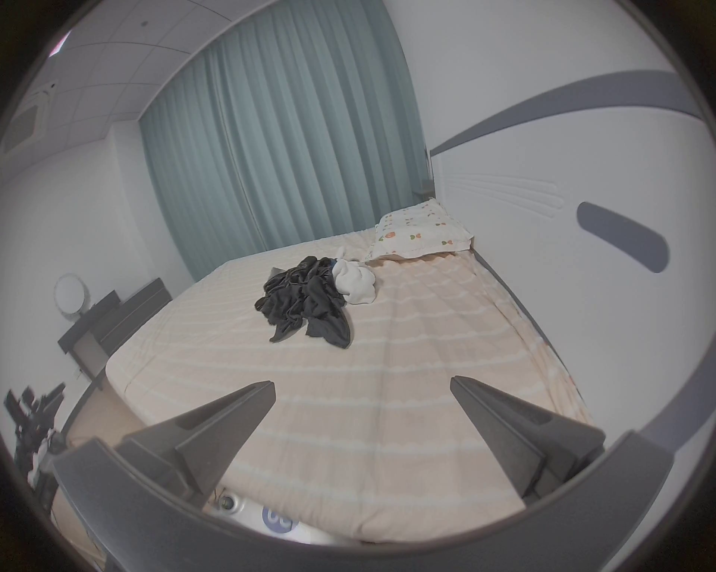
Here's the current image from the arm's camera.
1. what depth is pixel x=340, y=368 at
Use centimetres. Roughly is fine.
Roughly 40 centimetres.
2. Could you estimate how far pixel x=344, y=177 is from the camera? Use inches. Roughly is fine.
Approximately 59 inches.
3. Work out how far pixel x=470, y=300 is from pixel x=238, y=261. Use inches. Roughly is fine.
Just about 72 inches.
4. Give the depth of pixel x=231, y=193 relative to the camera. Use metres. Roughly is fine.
It's roughly 1.69 metres from the lens.
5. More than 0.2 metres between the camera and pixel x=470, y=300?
yes
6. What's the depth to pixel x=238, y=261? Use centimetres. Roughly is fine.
Pixel x=238, y=261 sits about 161 centimetres away.
